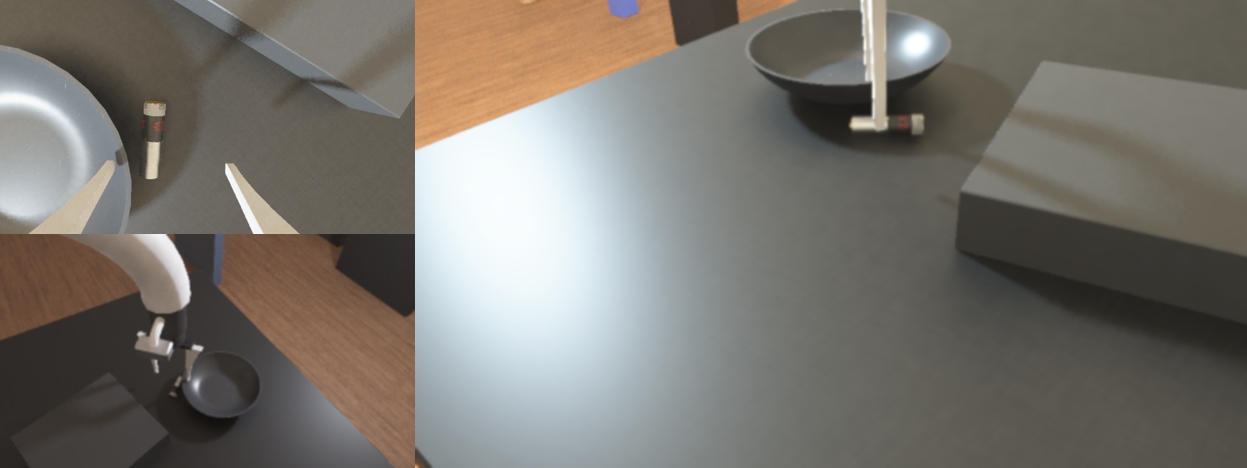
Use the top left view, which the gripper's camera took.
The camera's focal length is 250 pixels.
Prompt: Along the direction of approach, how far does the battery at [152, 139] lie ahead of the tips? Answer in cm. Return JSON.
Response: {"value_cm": 1.5}

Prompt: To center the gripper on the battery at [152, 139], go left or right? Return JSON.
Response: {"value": "left"}

